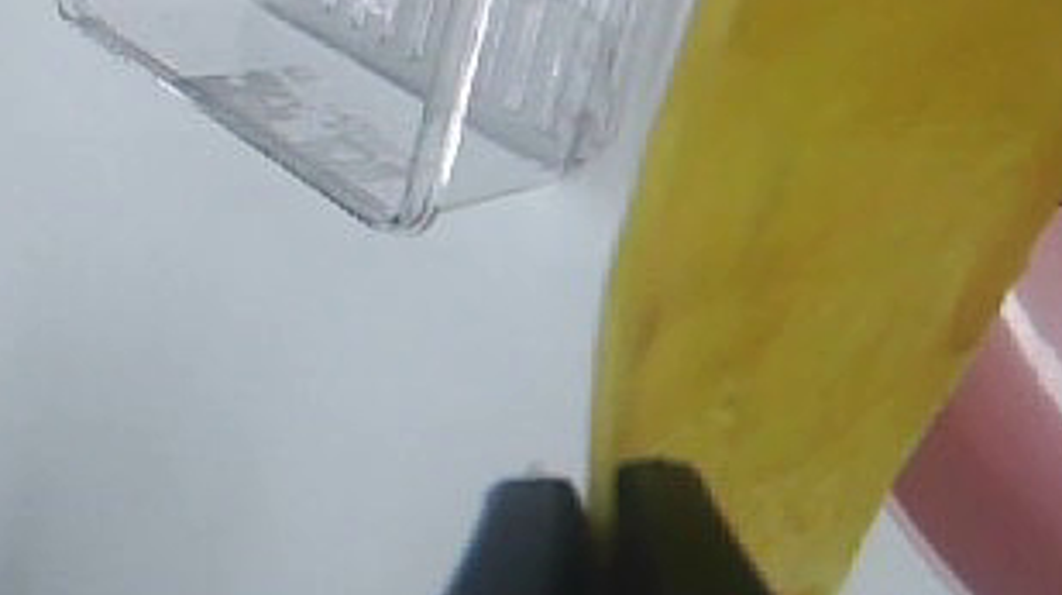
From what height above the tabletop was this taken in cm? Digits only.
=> 26.2
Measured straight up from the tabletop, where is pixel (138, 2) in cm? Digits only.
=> 2.4
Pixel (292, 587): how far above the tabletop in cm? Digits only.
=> 0.0
